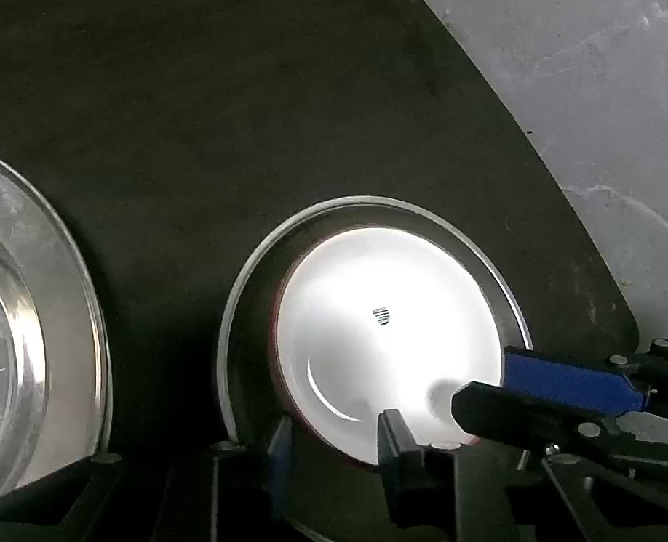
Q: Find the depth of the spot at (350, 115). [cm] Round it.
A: ~26 cm.
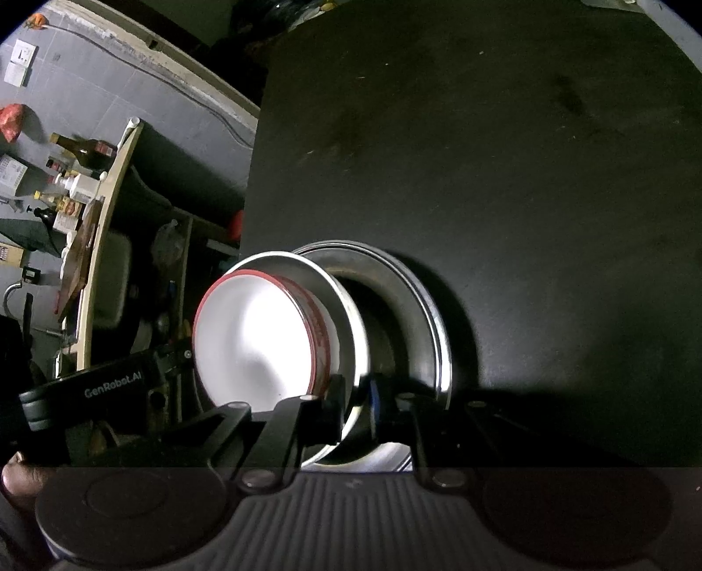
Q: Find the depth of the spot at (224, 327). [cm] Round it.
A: ~18 cm.
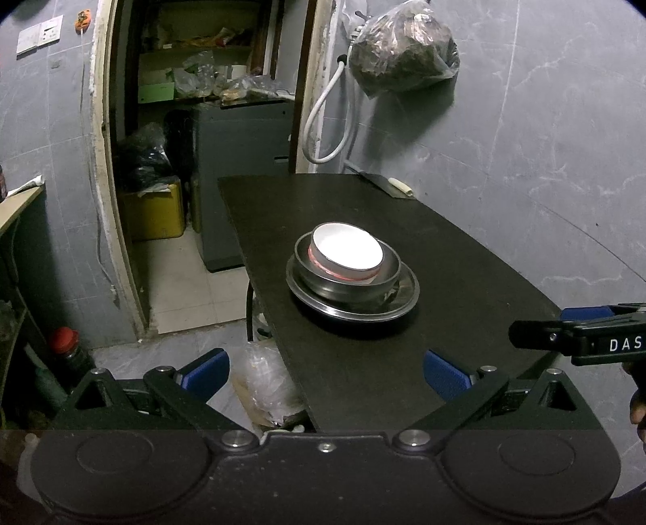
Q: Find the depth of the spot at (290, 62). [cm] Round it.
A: ~141 cm.
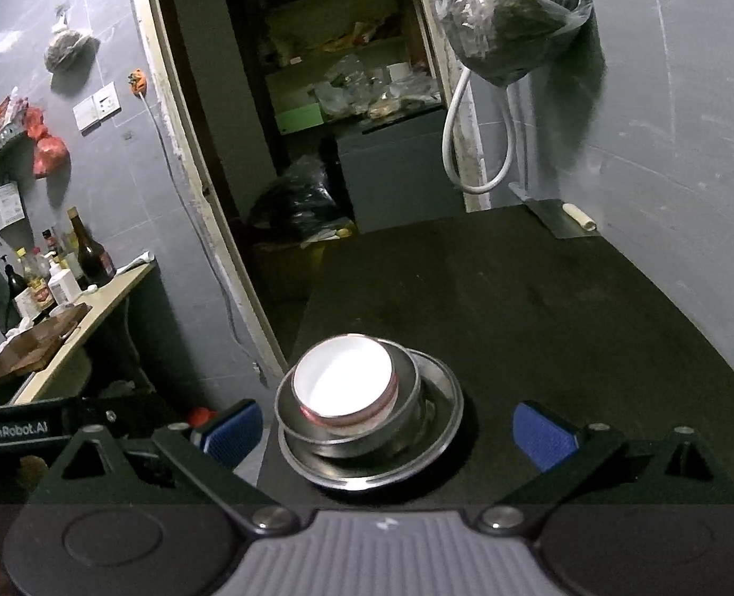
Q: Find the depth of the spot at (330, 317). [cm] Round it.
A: ~54 cm.
